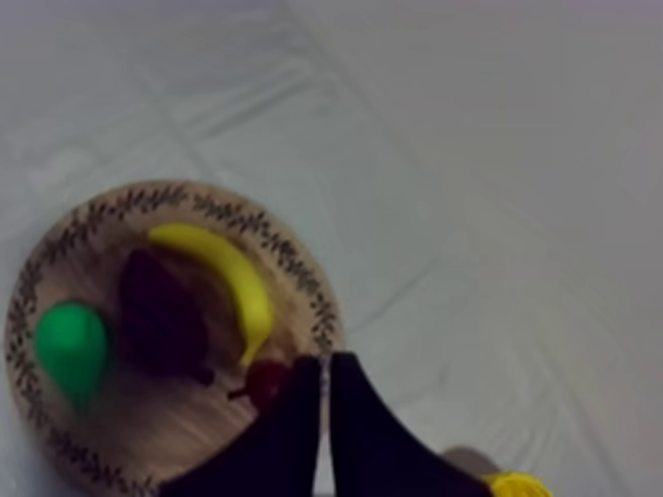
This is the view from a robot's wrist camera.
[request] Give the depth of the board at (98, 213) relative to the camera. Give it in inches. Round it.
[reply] 17 in
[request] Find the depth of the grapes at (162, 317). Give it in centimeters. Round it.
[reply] 38 cm
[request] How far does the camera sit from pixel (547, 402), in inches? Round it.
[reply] 21 in
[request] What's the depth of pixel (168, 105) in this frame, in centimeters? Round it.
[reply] 48 cm
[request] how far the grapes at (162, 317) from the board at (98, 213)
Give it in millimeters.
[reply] 120 mm
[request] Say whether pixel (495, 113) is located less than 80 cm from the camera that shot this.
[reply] yes
